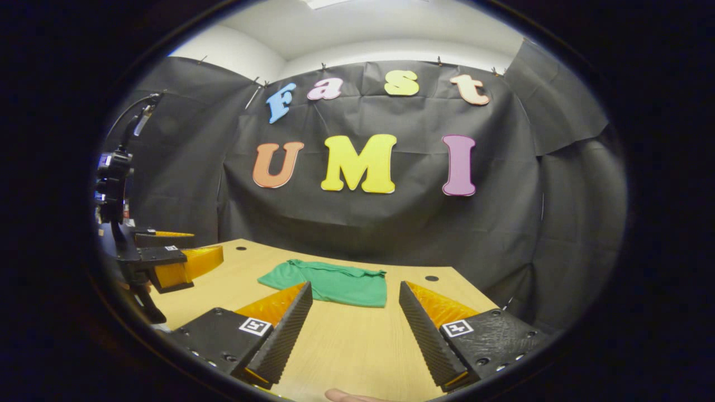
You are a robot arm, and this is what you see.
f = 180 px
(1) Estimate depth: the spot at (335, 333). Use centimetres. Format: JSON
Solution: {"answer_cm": 28.5}
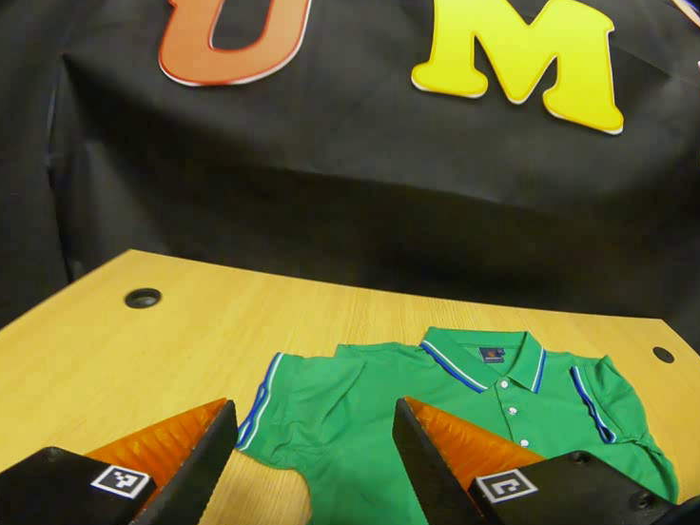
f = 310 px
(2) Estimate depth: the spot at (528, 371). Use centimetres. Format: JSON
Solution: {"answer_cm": 30.9}
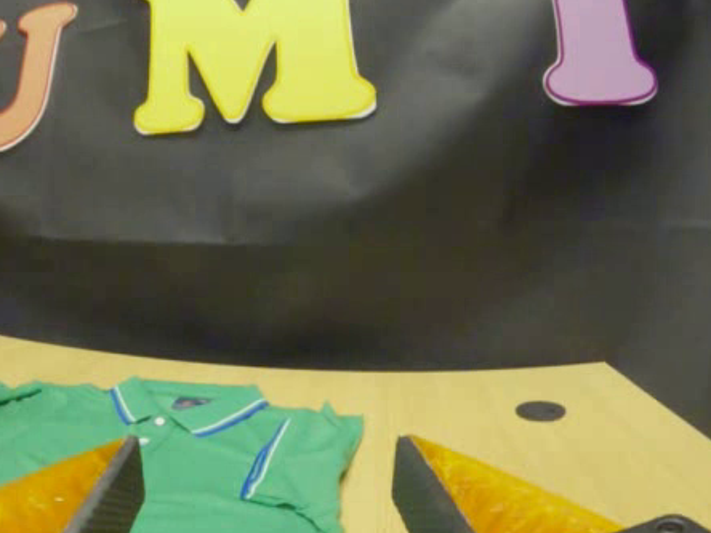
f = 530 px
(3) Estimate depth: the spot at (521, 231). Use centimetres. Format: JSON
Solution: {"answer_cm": 60.9}
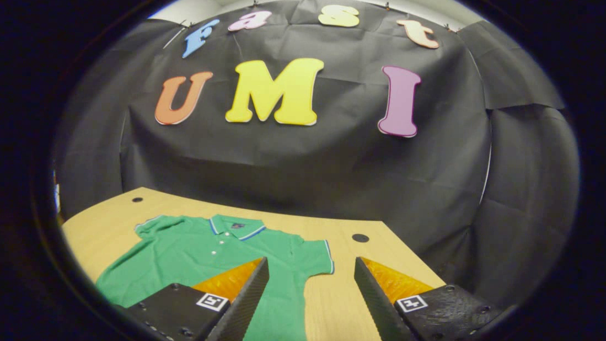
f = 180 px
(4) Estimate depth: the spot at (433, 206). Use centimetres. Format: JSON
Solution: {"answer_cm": 52.7}
